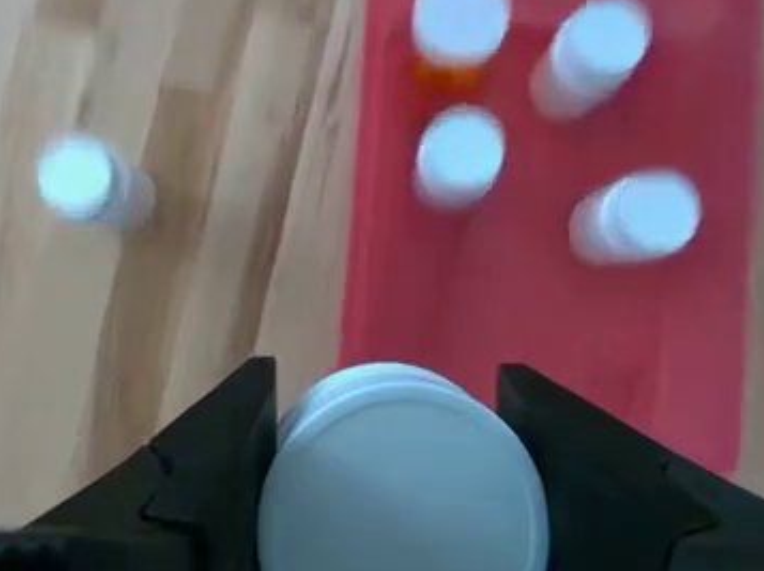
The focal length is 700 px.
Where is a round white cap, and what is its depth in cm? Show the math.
Position in the image: (461, 16)
Endpoints: (414, 14), (510, 14)
Size in the image = 510 - 414 = 96 px
Real size ≈ 4.5 cm
Distance = focal length · real size / size in the image = 700 · 4.5 / 96 = 32.8 cm
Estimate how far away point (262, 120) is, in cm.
39.6
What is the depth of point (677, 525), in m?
0.061
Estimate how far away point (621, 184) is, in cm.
33.1
